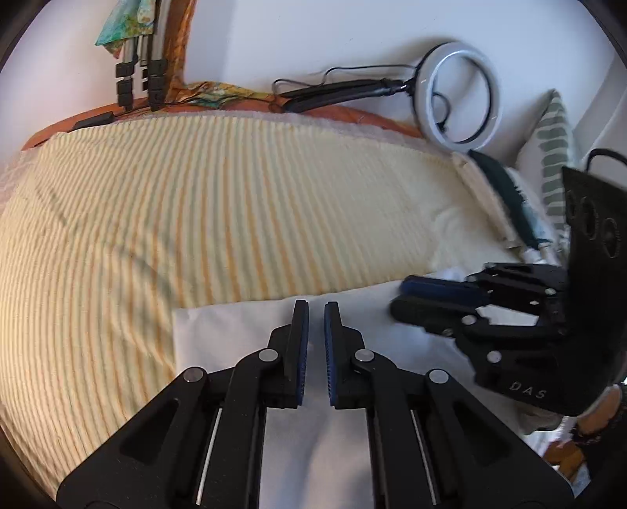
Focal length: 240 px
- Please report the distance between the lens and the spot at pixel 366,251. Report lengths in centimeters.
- Looks like 19.1 centimeters.
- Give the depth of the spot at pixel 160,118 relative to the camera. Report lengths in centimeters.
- The spot at pixel 160,118 sits about 20.8 centimeters away.
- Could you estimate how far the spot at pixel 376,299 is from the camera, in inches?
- Roughly 6.2 inches from the viewpoint.
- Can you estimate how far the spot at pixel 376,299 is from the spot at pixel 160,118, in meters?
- 0.296 meters
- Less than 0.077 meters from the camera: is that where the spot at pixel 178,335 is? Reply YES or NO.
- NO.
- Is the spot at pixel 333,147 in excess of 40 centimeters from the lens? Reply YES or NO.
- NO.
